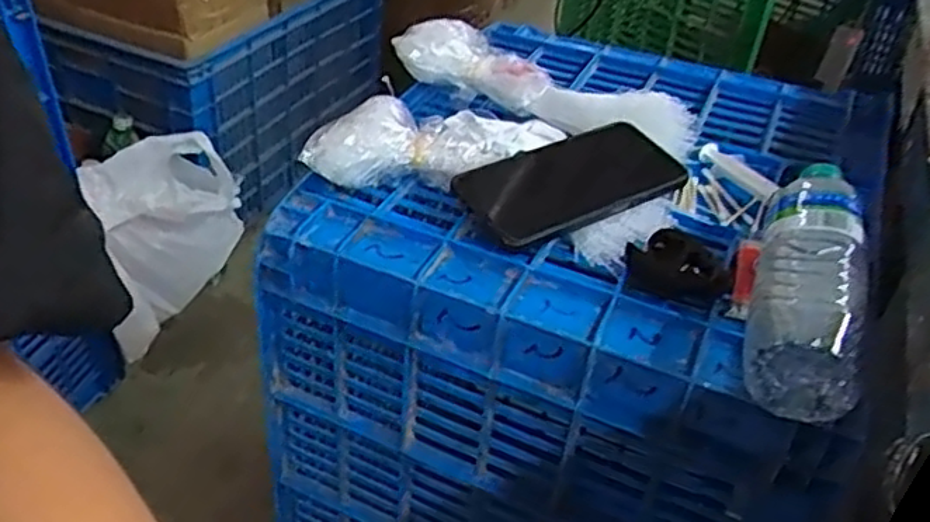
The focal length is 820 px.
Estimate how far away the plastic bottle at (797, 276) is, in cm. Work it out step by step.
Edge pixels: (820, 162), (797, 421)
True span ≈ 15.3 cm
Span in the image = sqrt((820 - 797)^2 + (421 - 162)^2) = 260 px
Depth = focal length * true span / span in the image = 820 * 15.3 / 260 = 48.3 cm
